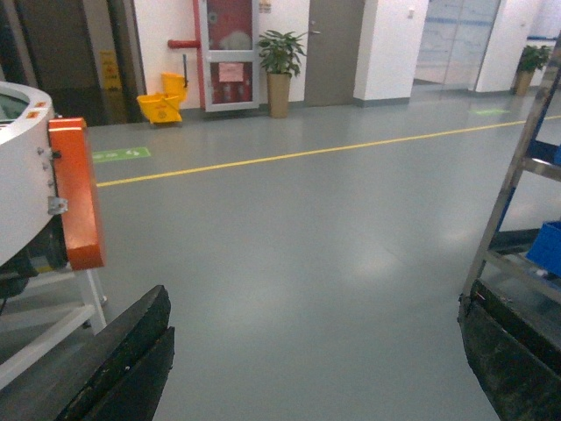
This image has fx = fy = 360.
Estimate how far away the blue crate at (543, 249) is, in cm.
149.9
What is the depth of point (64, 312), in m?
1.246
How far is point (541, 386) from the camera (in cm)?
7.0
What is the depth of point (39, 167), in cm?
88.9
